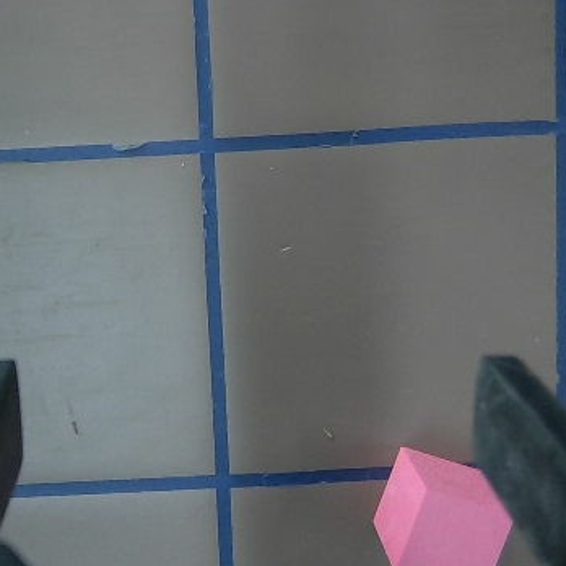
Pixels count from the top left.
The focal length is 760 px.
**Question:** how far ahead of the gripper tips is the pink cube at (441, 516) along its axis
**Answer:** About 26.5 cm.

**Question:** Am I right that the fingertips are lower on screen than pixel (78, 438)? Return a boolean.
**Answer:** False.

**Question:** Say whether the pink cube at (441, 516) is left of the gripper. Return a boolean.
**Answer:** False

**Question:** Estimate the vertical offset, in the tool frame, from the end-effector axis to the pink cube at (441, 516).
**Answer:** Down: 21.8 cm.

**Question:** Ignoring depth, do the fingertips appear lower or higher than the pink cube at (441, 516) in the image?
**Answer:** Higher.

